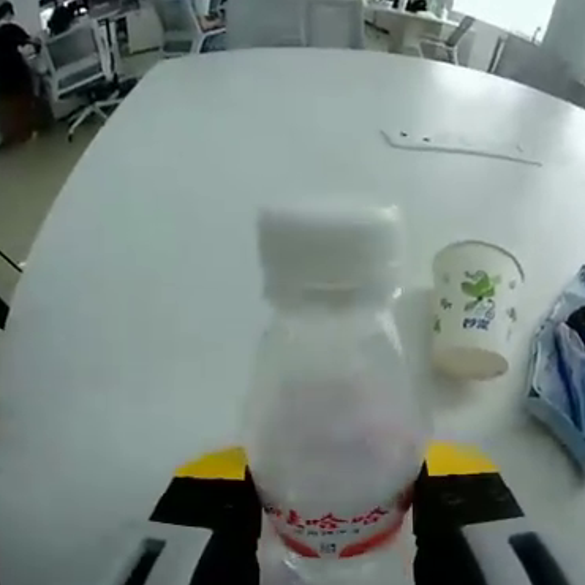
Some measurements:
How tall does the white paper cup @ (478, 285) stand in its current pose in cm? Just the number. 6.2
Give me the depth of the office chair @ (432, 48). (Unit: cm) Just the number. 225.0
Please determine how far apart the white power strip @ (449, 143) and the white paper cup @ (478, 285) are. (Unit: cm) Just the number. 33.9
